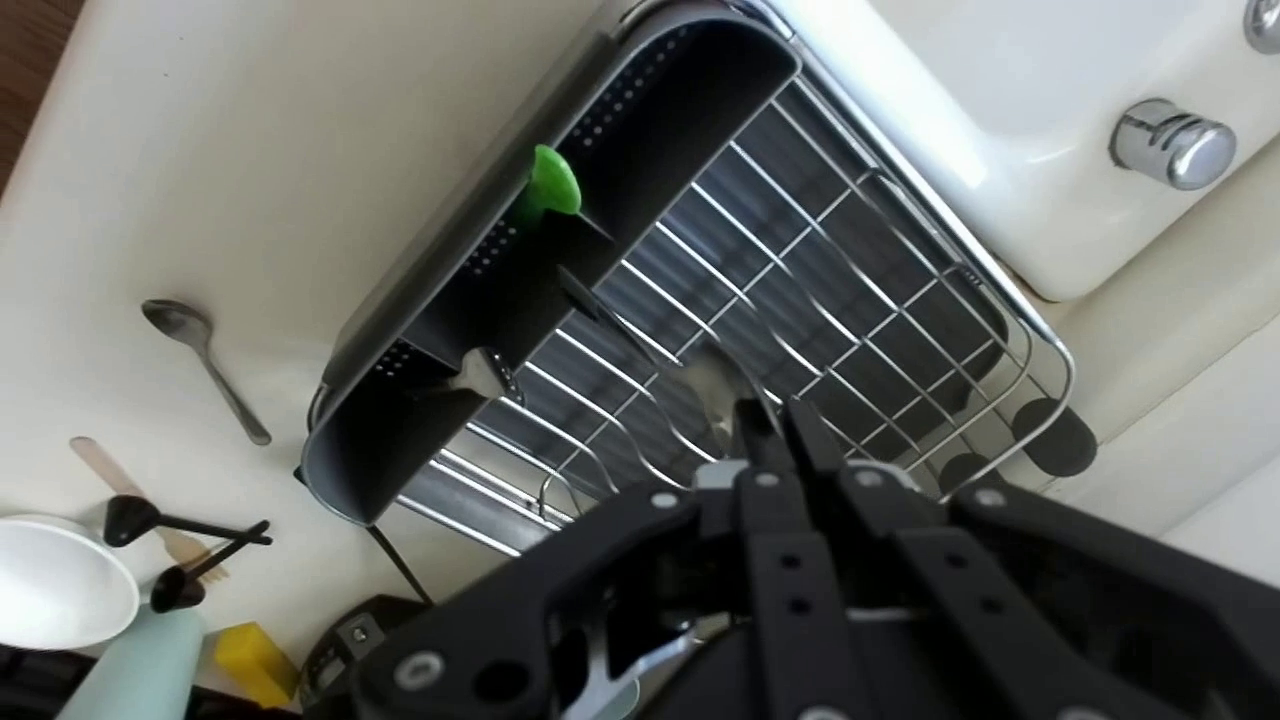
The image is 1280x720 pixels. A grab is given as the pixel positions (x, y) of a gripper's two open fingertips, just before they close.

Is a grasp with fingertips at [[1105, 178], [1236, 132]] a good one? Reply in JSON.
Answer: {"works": true}

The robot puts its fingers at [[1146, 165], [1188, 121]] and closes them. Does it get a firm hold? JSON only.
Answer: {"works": false, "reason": "too_narrow"}

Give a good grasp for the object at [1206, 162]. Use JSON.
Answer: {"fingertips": [[1136, 191], [1206, 96]]}

